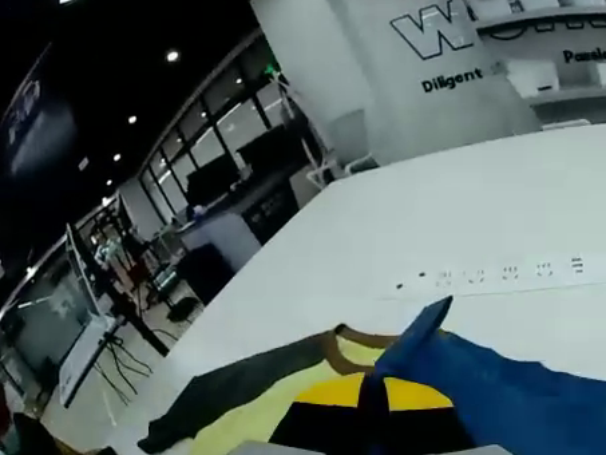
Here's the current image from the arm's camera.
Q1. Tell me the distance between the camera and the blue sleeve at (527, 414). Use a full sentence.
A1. The camera depth at the blue sleeve at (527, 414) is 0.11 m.

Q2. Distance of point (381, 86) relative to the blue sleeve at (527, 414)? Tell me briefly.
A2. The blue sleeve at (527, 414) and point (381, 86) are 2.57 m apart.

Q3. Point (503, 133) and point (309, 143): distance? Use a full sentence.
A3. The direct distance between point (503, 133) and point (309, 143) works out to 1.71 m.

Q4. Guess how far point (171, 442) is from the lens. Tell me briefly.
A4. The camera sees point (171, 442) at a depth of 0.29 m.

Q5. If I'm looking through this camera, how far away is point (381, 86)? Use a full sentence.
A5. From where the picture was taken, point (381, 86) is about 2.22 m away.

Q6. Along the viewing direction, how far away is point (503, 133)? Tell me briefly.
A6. Point (503, 133) lies at roughly 1.80 m from the camera.

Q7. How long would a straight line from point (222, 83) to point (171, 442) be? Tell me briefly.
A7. distance from point (222, 83) to point (171, 442) is roughly 4.21 m

